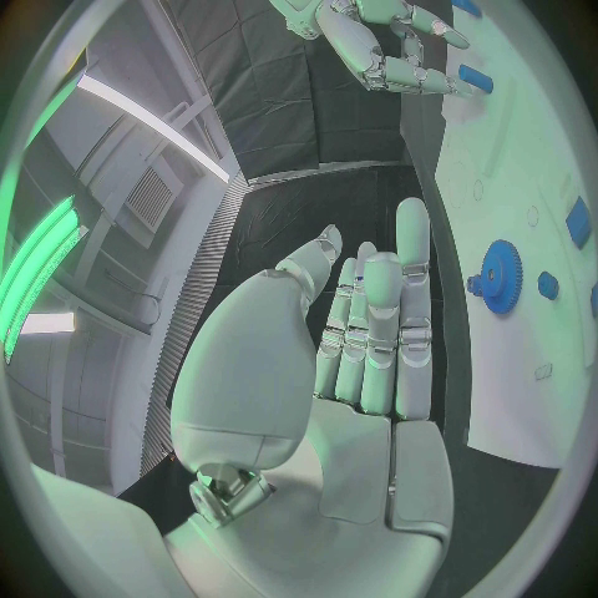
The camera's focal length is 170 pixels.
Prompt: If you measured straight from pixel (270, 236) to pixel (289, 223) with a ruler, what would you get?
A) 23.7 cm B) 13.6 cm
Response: B) 13.6 cm

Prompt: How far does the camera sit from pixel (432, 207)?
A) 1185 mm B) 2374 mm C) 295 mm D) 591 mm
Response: C) 295 mm

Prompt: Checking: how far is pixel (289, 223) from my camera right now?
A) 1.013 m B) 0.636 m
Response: A) 1.013 m

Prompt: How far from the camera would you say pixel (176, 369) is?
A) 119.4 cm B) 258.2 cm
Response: A) 119.4 cm

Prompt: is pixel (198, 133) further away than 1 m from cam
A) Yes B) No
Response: A) Yes

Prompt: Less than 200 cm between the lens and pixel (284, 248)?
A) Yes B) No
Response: A) Yes

